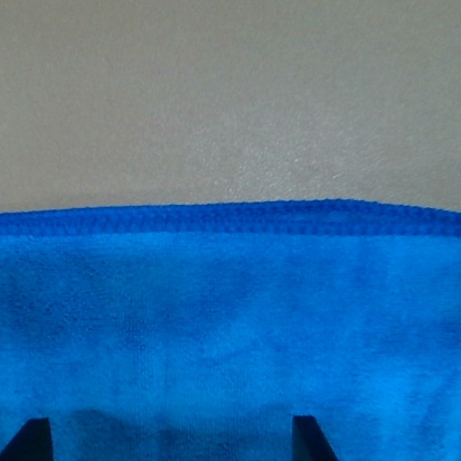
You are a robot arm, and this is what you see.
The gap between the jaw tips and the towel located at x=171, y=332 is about 39 mm.
